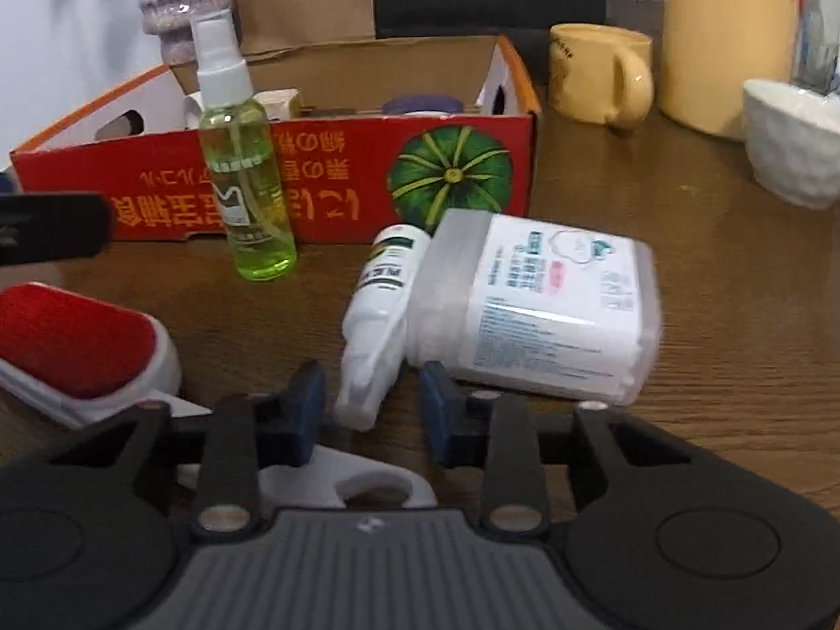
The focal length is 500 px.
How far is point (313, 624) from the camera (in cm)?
3.9
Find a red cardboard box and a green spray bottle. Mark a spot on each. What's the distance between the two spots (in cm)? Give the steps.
Red cardboard box: pixel (344, 174), depth ≈ 23.7 cm
Green spray bottle: pixel (244, 153), depth ≈ 20.3 cm
Difference in the image plane ≈ 4.1 cm
Depth difference = 23.7 − 20.3 = 3.4 cm
Distance = √(difference in the image plane² + depth difference²) = √(4.1² + 3.4²) = 5.3 cm
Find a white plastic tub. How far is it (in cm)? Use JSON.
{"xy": [537, 300], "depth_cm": 15.0}
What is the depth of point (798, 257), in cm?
21.3
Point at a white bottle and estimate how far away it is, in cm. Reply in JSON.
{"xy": [380, 307], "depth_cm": 16.8}
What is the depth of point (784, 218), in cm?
24.7
